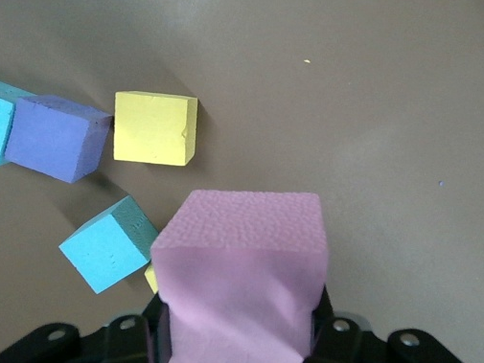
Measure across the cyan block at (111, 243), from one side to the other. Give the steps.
Actual span ≈ 6.2 cm
Edge pixels: (93, 218), (133, 272)
Span in the image = √((133 − 93)² + (272 − 218)²) = 67 px
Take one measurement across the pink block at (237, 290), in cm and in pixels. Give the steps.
Actual span ≈ 5.4 cm
Edge pixels: (159, 290), (321, 290)
Span in the image = 321 − 159 = 162 px
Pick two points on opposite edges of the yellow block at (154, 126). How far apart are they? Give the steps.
Actual span ≈ 6.1 cm
Edge pixels: (152, 163), (157, 93)
Span in the image = √((157 − 152)² + (163 − 93)²) = 70 px
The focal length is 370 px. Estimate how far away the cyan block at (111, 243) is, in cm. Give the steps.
Distance from the camera = focal length × actual span ÷ span in the image = 370 × 6.2 ÷ 67 = 34.2 cm
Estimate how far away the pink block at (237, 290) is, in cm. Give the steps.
Distance from the camera = focal length × actual span ÷ span in the image = 370 × 5.4 ÷ 162 = 12.3 cm
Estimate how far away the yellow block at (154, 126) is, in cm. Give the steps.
Distance from the camera = focal length × actual span ÷ span in the image = 370 × 6.1 ÷ 70 = 32.2 cm
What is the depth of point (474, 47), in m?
0.375
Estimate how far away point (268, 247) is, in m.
0.121
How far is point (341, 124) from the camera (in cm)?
38.7
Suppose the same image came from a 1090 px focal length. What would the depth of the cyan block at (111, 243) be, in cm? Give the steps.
Distance from the camera = focal length × actual span ÷ span in the image = 1090 × 6.2 ÷ 67 = 100.9 cm
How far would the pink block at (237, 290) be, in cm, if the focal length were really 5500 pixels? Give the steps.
Distance from the camera = focal length × actual span ÷ span in the image = 5500 × 5.4 ÷ 162 = 183.3 cm
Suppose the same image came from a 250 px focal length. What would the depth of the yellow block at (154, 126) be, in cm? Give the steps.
Distance from the camera = focal length × actual span ÷ span in the image = 250 × 6.1 ÷ 70 = 21.8 cm
